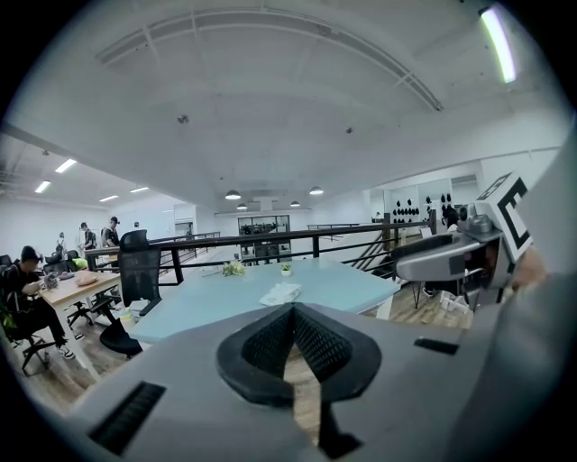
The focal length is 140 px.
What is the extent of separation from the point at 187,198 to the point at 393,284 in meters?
5.027

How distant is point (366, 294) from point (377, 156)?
3850mm

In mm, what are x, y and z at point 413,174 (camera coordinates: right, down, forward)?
(2809, -1367, 2358)

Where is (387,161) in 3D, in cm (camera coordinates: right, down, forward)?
(242.2, -183.9, 277.4)

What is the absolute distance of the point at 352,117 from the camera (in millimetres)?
2317

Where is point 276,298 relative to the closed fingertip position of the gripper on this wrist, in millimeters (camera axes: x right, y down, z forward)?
(-68, 209, 414)

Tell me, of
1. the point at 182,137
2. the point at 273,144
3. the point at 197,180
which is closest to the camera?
the point at 182,137

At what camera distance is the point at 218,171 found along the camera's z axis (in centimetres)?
427.3

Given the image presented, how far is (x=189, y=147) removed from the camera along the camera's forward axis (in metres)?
2.718

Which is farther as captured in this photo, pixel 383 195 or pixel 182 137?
pixel 383 195

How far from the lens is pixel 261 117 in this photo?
7.890ft

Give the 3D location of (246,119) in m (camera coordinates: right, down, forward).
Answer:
(-0.969, -2.502, 2.384)

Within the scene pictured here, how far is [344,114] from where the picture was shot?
2256mm

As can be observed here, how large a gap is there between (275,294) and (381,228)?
166.5cm

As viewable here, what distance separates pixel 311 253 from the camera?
139.5cm

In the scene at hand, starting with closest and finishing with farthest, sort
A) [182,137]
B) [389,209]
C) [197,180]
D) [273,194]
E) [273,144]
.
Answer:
[182,137] → [273,144] → [197,180] → [389,209] → [273,194]

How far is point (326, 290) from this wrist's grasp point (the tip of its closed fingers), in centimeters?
59.0

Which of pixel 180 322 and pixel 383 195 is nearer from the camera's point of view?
pixel 180 322

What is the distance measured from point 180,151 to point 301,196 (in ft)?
18.133

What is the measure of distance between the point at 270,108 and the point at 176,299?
131.52 inches

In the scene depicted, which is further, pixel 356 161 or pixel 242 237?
pixel 356 161

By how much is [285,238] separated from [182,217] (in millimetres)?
5307

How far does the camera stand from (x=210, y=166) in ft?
12.548

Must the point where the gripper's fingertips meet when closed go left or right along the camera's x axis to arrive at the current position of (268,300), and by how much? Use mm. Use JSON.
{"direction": "left", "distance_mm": 101}

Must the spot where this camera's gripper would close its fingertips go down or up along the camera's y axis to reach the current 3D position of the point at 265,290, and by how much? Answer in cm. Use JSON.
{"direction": "down", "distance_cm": 23.5}

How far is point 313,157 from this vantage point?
13.406 ft

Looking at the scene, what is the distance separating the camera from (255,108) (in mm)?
2133
